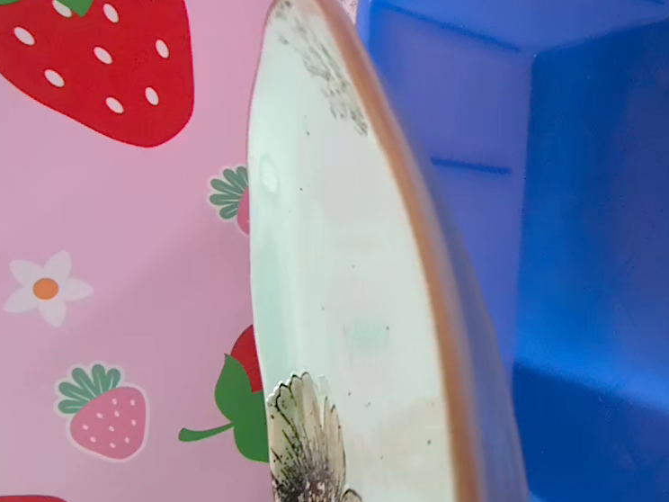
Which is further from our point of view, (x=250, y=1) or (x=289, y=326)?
(x=250, y=1)

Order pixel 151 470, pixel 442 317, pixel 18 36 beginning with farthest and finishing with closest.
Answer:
pixel 151 470 > pixel 18 36 > pixel 442 317

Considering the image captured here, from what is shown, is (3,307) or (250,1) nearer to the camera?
(3,307)

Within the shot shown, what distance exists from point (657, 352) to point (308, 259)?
0.142 meters

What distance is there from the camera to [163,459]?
2.284 feet

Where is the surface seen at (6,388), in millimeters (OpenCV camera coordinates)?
(-272, 115, 644)

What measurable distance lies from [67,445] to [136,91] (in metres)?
0.319

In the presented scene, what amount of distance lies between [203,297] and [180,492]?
0.192 m

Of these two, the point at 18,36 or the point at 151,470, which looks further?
the point at 151,470

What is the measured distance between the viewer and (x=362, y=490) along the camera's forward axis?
0.605ft

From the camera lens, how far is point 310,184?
19.2cm

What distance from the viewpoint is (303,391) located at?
0.745 feet

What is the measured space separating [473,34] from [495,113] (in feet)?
0.121

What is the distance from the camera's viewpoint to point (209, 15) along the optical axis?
0.680m

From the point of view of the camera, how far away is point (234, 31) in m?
0.689

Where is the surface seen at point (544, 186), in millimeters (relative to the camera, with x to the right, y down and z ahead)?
(106, -31, 291)

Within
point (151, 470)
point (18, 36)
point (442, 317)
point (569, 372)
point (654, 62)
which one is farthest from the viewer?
point (151, 470)

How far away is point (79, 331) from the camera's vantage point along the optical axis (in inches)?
26.00

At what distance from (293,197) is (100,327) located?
510 millimetres

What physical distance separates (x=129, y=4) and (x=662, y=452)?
2.003 feet

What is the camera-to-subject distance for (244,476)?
728 mm

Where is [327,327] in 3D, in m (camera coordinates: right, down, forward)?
(0.000, 0.023, 0.205)

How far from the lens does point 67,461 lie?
66.6 cm
